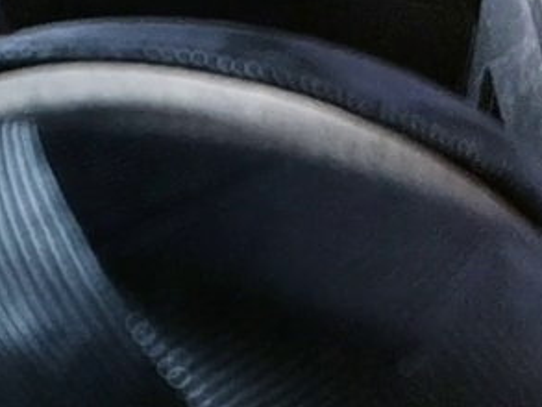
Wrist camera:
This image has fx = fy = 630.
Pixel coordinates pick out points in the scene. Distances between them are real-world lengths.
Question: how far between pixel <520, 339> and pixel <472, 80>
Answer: 5.5cm

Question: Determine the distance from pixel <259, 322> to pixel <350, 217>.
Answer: 0.8cm

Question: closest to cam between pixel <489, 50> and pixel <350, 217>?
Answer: pixel <350, 217>

